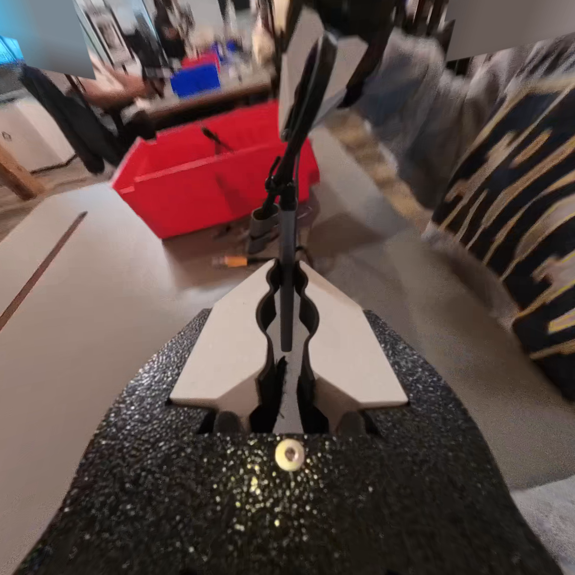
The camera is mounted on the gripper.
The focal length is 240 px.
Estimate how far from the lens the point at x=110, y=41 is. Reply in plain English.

The distance from the camera to the point at x=110, y=41 is 185 cm.

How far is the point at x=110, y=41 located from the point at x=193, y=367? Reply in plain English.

distance from the point at x=110, y=41 to the point at x=193, y=367 is roughly 292 cm

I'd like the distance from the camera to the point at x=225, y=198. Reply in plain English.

The distance between the lens and the point at x=225, y=198 is 38 cm.

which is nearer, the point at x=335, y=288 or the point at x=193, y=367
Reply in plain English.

Of the point at x=335, y=288 and the point at x=193, y=367, the one in front from the camera's view is the point at x=193, y=367.

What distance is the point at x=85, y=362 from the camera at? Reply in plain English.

Measured from the camera, the point at x=85, y=362 is 27 cm away.

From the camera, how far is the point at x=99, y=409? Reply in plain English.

Along the camera's viewing axis, the point at x=99, y=409 is 23 cm out.

